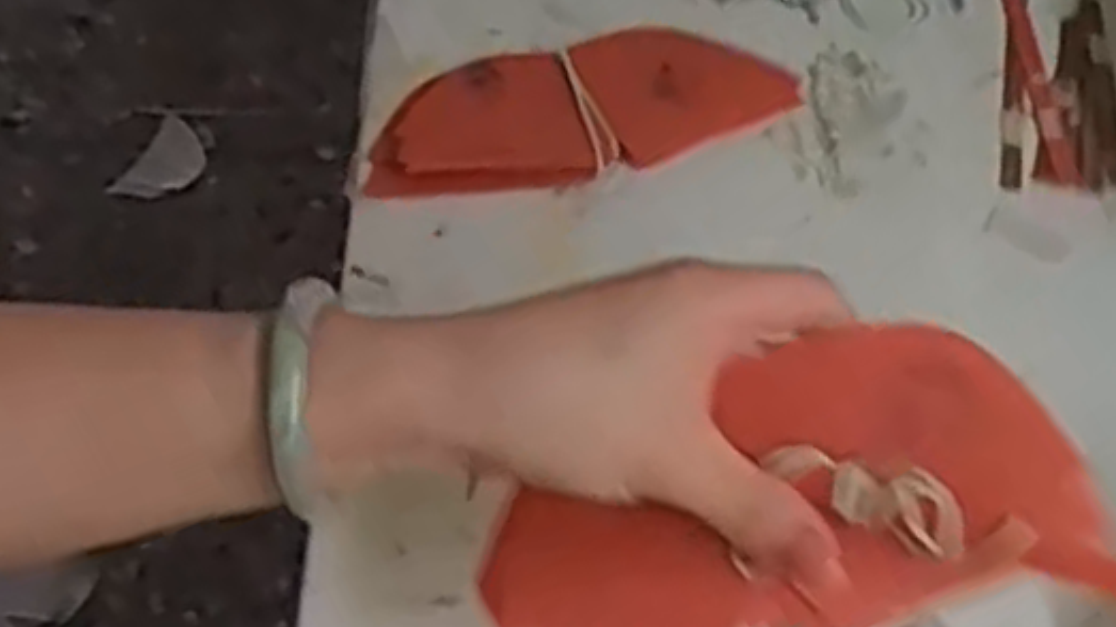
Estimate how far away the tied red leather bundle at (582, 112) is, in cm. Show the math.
Endpoints: (367, 168), (800, 81)
Real size ≈ 19.6 cm
Apparent size = √((800 - 367)² + (168 - 81)²) = 442 px
Focal length ≈ 1420 px
Distance from the camera = focal length · real size / apparent size = 1420 · 19.6 / 442 = 63.0 cm
